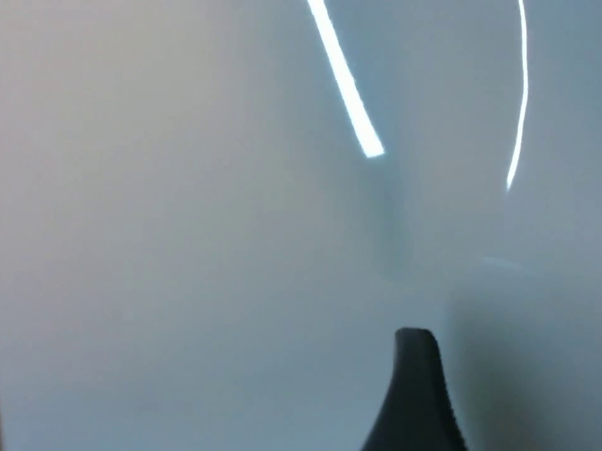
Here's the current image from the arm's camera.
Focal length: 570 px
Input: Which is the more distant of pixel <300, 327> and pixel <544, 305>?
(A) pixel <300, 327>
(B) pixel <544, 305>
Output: A
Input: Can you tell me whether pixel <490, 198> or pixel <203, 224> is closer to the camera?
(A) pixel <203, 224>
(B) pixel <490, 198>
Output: B
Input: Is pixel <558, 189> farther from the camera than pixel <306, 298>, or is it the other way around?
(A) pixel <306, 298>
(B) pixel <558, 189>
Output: A
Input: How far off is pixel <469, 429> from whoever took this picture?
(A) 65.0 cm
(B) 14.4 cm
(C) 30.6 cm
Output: B
